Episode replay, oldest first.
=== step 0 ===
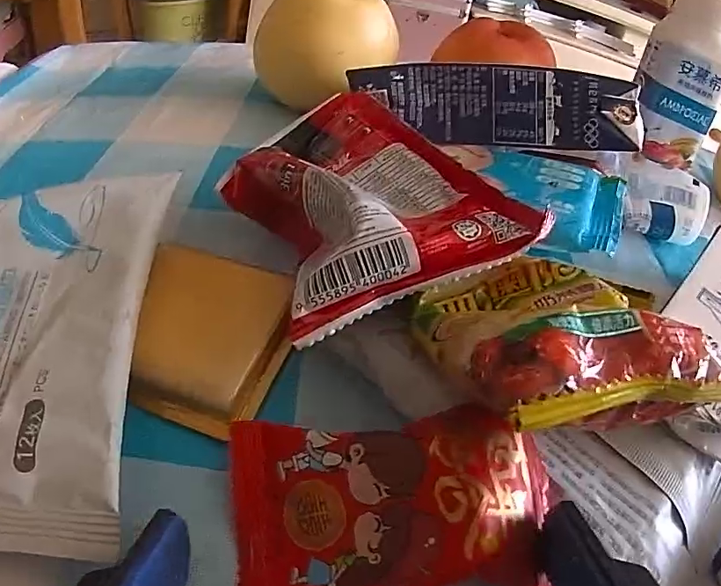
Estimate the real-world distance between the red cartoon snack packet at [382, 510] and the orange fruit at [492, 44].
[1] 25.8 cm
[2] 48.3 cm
[1]
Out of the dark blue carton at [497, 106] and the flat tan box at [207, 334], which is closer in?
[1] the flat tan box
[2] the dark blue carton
[1]
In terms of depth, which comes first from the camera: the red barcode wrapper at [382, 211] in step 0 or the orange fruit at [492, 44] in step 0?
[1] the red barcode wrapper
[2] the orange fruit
[1]
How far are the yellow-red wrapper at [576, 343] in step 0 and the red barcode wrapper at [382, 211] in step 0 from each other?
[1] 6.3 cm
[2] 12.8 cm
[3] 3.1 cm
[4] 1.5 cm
[1]
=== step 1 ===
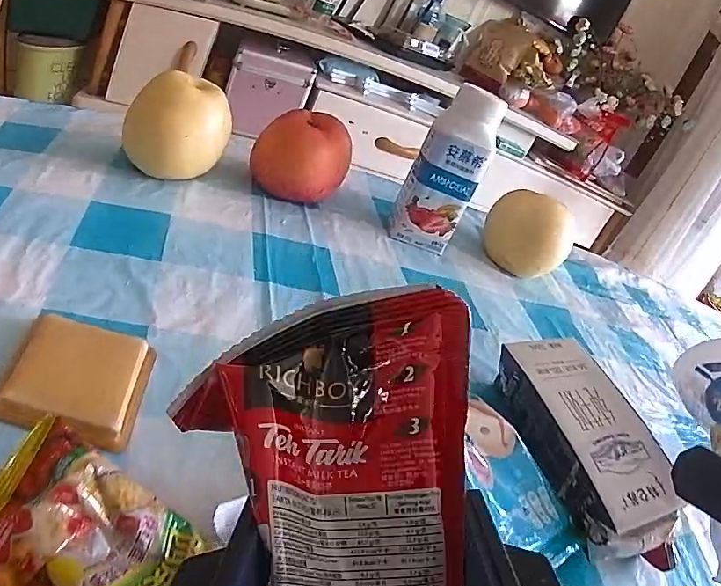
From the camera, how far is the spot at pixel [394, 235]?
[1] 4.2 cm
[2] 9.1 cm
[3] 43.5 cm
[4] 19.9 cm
[3]
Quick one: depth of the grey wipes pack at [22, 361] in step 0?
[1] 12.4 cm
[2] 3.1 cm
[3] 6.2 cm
[1]
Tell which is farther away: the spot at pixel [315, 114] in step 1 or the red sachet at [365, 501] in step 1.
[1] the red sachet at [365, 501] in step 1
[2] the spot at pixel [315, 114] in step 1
[2]
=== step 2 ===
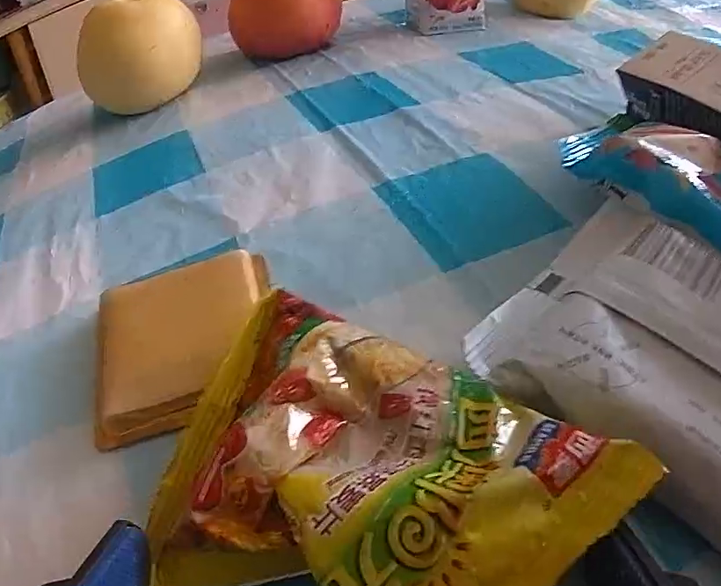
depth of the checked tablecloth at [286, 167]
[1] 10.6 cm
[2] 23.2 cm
[2]
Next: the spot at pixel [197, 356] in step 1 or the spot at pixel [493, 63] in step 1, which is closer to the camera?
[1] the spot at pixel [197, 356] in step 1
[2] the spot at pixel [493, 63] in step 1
[1]
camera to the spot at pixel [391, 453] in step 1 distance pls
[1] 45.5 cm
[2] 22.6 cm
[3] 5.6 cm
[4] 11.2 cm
[4]
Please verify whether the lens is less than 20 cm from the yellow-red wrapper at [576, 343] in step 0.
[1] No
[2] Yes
[2]
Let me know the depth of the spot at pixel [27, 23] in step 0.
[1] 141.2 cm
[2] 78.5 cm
[1]
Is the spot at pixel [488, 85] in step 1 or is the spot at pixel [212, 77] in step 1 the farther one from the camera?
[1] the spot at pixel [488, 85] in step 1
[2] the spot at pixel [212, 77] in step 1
[1]
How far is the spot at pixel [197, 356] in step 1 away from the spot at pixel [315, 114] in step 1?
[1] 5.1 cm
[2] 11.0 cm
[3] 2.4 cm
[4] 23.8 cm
[4]
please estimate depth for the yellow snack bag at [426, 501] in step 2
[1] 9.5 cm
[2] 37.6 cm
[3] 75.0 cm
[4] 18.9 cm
[1]
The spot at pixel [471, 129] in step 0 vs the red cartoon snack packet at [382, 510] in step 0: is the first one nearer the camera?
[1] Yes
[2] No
[2]
